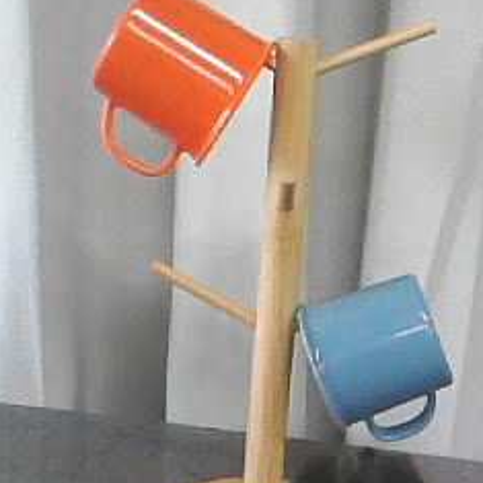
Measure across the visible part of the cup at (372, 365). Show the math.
Real size ≈ 6.7 cm
Edges: (318, 383), (439, 343)
Apparent size = √((439 - 318)² + (383 - 343)²) = 127 px
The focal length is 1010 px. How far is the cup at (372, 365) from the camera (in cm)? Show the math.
Depth = focal length × real size / apparent size = 1010 × 6.7 / 127 = 53.3 cm
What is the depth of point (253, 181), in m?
0.679
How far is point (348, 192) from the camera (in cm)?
70.1
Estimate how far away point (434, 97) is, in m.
0.644
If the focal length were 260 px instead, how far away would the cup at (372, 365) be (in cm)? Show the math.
Depth = focal length × real size / apparent size = 260 × 6.7 / 127 = 13.7 cm
